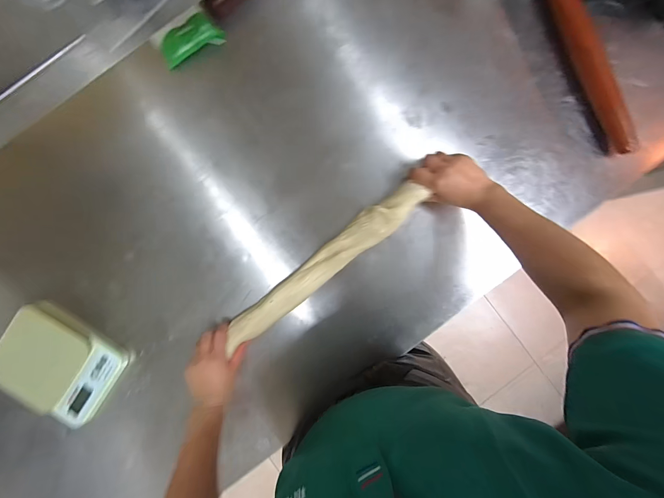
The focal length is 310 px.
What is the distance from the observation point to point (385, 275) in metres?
0.561

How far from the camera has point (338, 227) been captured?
22.32 inches

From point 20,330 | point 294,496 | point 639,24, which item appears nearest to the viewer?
point 294,496

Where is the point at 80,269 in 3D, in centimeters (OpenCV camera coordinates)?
(-46.5, 3.7, 57.2)

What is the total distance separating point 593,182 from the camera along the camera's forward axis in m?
0.575

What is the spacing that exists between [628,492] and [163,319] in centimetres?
61.5

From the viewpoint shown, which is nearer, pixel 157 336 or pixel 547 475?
pixel 547 475

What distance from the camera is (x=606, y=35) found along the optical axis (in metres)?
0.594

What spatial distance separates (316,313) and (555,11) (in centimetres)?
68.9

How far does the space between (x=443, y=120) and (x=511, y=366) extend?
1144 millimetres

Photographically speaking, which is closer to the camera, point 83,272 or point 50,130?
point 83,272

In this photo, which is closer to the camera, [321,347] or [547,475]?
[547,475]

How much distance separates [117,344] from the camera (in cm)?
56.2

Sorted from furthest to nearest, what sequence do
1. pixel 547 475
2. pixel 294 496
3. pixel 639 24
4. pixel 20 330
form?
pixel 639 24, pixel 20 330, pixel 294 496, pixel 547 475

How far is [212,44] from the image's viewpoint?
579 millimetres

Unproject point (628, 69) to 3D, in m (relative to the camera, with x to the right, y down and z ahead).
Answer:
(0.556, -0.337, 0.580)

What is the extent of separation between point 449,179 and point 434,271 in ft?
0.541

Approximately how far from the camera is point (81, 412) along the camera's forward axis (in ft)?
1.781

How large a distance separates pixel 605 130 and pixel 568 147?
78mm

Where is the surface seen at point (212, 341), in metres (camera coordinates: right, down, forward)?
(-0.199, 0.154, 0.514)

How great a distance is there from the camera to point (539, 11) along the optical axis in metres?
0.574

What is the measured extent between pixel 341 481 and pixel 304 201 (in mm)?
434

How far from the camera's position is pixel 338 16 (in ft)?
1.994
